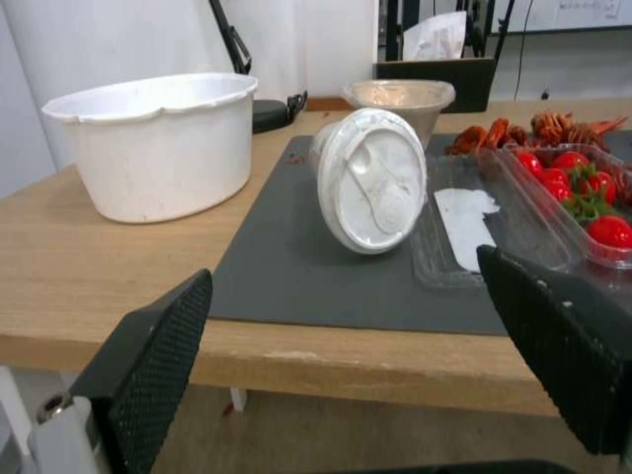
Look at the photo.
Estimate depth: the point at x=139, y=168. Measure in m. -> I'd estimate 0.310 m.
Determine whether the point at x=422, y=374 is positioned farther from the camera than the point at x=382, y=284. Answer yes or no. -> no
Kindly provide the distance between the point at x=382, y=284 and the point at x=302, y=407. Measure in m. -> 0.928 m
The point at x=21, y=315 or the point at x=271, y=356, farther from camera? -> Probably the point at x=21, y=315.
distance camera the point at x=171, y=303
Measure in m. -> Roughly 0.090 m from the viewpoint.
